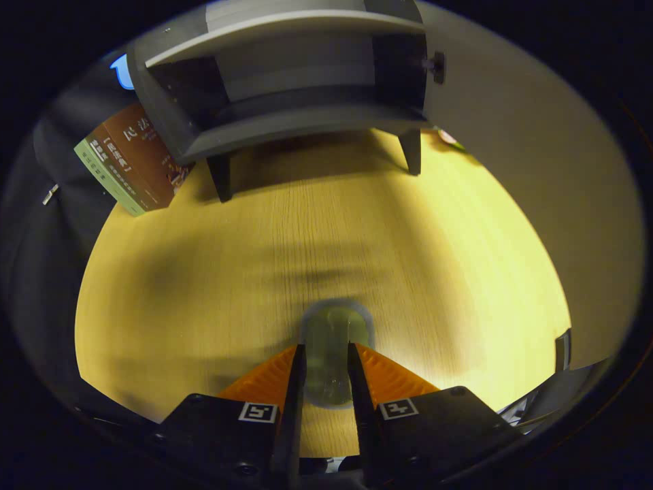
Which one is closer up, the wooden table @ x=189, y=286 or the surface at x=382, y=151? Format: JSON
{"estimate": "wooden table @ x=189, y=286"}
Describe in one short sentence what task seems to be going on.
The gripper seems to be picking up or placing a greenish, see-through object on the table.
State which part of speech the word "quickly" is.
An adverb
Is the camera closer to the surface at x=269, y=231 than to the surface at x=424, y=145? Format: JSON
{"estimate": true}
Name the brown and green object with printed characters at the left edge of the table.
A thick book
From this vantage point, how far off is the small grey cabinet @ x=291, y=88 in inches? Round it. Format: JSON
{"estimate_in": 15}
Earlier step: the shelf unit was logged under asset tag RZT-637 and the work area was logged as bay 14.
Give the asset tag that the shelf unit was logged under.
RZT-637
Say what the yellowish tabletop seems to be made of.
Wood or wood laminate
Guess how far the surface at x=358, y=206 is from the lens. (Unit: inches) Round it. Format: JSON
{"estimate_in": 11}
